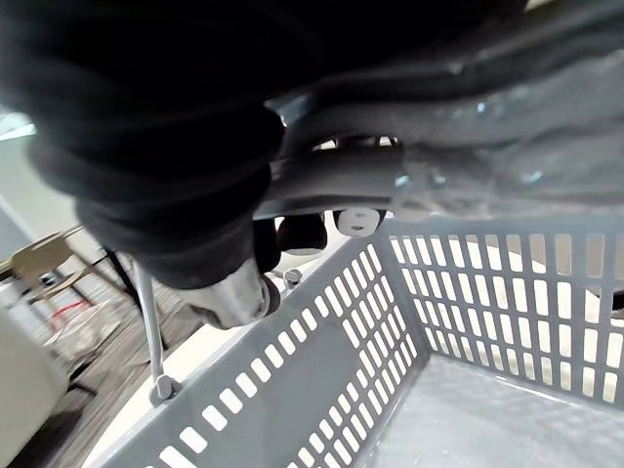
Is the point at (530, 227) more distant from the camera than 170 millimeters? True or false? True
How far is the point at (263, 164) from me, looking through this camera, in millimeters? 66 millimeters
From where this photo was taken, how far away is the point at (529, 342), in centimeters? 25.7 centimeters
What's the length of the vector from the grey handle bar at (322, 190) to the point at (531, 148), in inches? 2.0 inches
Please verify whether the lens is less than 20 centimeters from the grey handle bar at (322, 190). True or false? True
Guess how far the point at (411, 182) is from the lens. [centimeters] 8.1 centimeters
